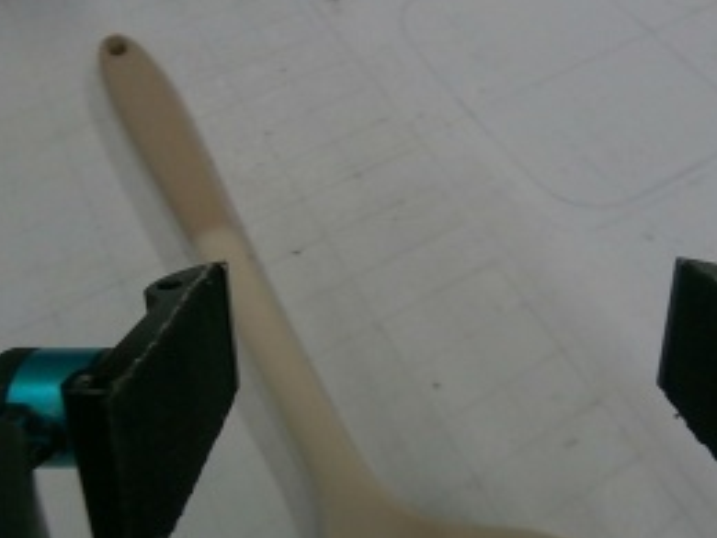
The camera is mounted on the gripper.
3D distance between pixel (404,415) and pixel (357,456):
19 millimetres
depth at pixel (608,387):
184 millimetres
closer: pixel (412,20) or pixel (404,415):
pixel (404,415)
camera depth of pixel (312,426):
182 millimetres
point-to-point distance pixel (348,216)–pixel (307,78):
74 millimetres
